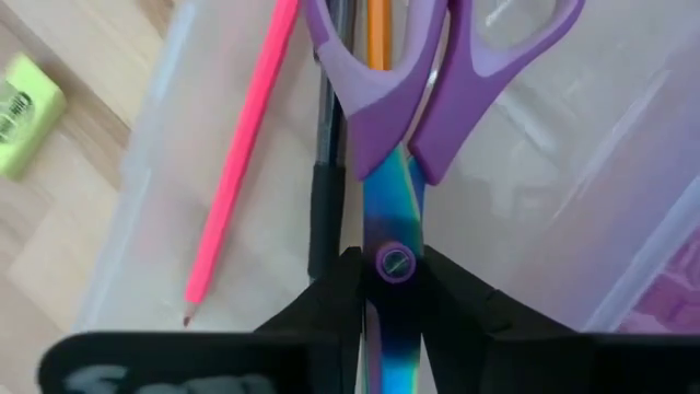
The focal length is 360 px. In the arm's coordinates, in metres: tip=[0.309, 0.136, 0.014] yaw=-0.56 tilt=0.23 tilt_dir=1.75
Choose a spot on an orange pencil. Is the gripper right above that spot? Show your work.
Orange pencil: at (378, 32)
Where the gripper would land: (385, 259)
Error right in the image ≈ -0.004 m
Error up in the image ≈ 0.066 m
Image right, in the arm's axes = (cos(yaw), sin(yaw)) = (cos(-0.56), sin(-0.56)) = (0.847, -0.531)
Image up, in the arm's axes = (-sin(yaw), cos(yaw)) = (0.531, 0.847)
Move = error right × image right + error up × image up = -0.004 × (0.847, -0.531) + 0.066 × (0.531, 0.847) = (0.032, 0.058) m
Target = tip + move = (0.309, 0.136) + (0.032, 0.058) = (0.341, 0.194) m
Distance to move = √(0.032² + 0.058²) = 0.066 m
Lined up (within 0.02 m)? 0.066 ≥ 0.02, so no
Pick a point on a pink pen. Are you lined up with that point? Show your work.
Pink pen: at (243, 153)
Where the gripper would land: (385, 259)
Error right in the image ≈ -0.052 m
Error up in the image ≈ 0.031 m
Image right, in the arm's axes = (cos(yaw), sin(yaw)) = (cos(-0.56), sin(-0.56)) = (0.847, -0.531)
Image up, in the arm's axes = (-sin(yaw), cos(yaw)) = (0.531, 0.847)
Move = error right × image right + error up × image up = -0.052 × (0.847, -0.531) + 0.031 × (0.531, 0.847) = (-0.028, 0.054) m
Target = tip + move = (0.309, 0.136) + (-0.028, 0.054) = (0.281, 0.190) m
Distance to move = √((-0.028)² + 0.054²) = 0.061 m
Lined up (within 0.02 m)? 0.061 ≥ 0.02, so no
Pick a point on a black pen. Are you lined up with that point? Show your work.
Black pen: at (326, 187)
Where the gripper would land: (385, 259)
Error right in the image ≈ -0.020 m
Error up in the image ≈ 0.021 m
Image right, in the arm's axes = (cos(yaw), sin(yaw)) = (cos(-0.56), sin(-0.56)) = (0.847, -0.531)
Image up, in the arm's axes = (-sin(yaw), cos(yaw)) = (0.531, 0.847)
Move = error right × image right + error up × image up = -0.020 × (0.847, -0.531) + 0.021 × (0.531, 0.847) = (-0.006, 0.028) m
Target = tip + move = (0.309, 0.136) + (-0.006, 0.028) = (0.303, 0.164) m
Distance to move = √((-0.006)² + 0.028²) = 0.029 m
Lined up (within 0.02 m)? 0.029 ≥ 0.02, so no
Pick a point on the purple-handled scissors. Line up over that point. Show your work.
Purple-handled scissors: at (391, 113)
Where the gripper would land: (385, 259)
Error right in the image ≈ 0.002 m
Error up in the image ≈ 0.042 m
Image right, in the arm's axes = (cos(yaw), sin(yaw)) = (cos(-0.56), sin(-0.56)) = (0.847, -0.531)
Image up, in the arm's axes = (-sin(yaw), cos(yaw)) = (0.531, 0.847)
Move = error right × image right + error up × image up = 0.002 × (0.847, -0.531) + 0.042 × (0.531, 0.847) = (0.024, 0.035) m
Target = tip + move = (0.309, 0.136) + (0.024, 0.035) = (0.333, 0.171) m
Distance to move = √(0.024² + 0.035²) = 0.042 m
Lined up before the move (within 0.02 m)? 0.042 ≥ 0.02, so no
